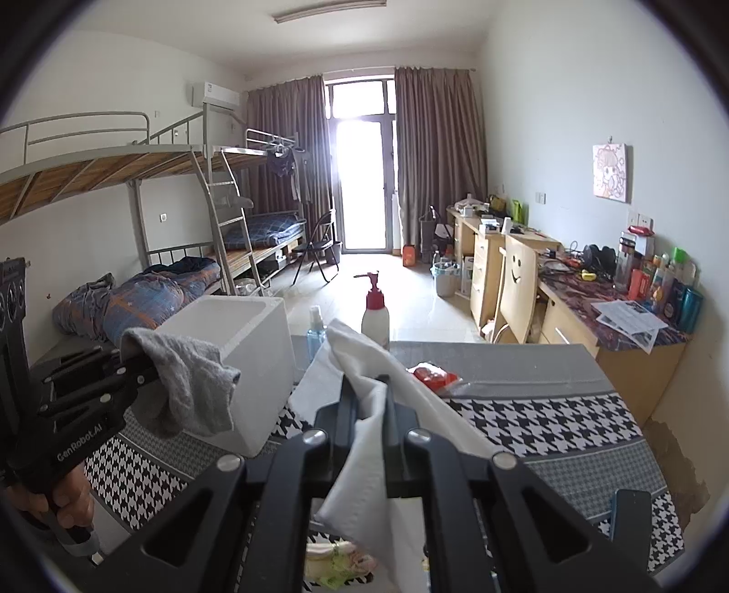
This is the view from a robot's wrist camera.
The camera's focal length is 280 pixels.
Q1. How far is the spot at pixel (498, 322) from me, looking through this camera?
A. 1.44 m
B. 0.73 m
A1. A. 1.44 m

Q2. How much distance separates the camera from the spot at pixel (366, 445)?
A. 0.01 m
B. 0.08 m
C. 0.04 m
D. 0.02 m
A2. B. 0.08 m

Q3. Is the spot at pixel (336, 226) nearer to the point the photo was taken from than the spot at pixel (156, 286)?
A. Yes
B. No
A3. B. No

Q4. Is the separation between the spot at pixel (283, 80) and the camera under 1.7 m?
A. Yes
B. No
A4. B. No

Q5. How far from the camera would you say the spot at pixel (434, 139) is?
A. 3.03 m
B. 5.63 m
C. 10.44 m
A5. A. 3.03 m

